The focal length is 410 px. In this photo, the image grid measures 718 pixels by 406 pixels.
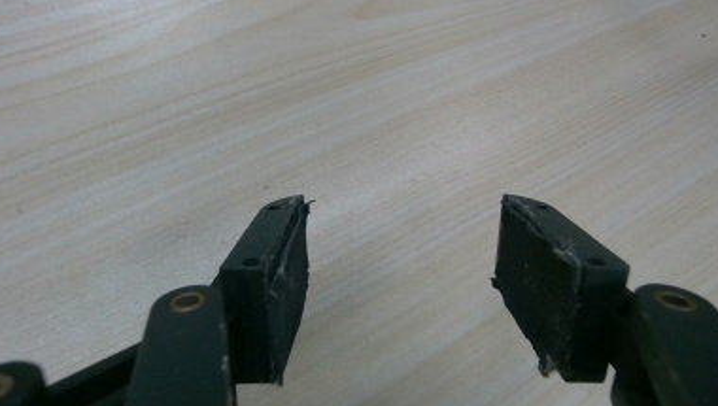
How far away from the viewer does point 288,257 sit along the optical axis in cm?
8.3

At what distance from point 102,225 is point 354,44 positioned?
0.116 meters

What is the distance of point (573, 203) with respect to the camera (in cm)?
16.0

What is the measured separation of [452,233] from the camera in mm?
148

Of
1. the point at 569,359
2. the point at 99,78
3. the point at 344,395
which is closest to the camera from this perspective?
the point at 569,359

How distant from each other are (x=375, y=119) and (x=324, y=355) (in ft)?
0.290

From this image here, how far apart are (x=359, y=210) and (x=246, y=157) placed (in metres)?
0.045

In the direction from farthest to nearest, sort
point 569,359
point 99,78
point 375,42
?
point 375,42 → point 99,78 → point 569,359

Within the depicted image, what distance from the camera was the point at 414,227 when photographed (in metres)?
0.147

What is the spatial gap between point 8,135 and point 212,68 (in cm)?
7.0

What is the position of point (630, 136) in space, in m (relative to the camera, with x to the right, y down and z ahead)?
(0.120, -0.029, 0.176)

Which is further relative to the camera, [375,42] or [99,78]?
[375,42]

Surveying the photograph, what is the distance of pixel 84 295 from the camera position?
12.5 centimetres

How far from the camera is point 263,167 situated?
0.484 feet

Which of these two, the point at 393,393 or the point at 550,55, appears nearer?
the point at 393,393

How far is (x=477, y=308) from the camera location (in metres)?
0.139

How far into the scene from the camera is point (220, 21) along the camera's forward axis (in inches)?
6.58

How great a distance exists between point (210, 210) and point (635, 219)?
163mm

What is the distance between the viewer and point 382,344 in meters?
0.131

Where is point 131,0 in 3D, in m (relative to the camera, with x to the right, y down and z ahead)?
(-0.091, -0.081, 0.165)

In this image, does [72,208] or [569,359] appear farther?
[72,208]

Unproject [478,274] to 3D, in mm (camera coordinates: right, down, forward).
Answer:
(42, 25, 144)
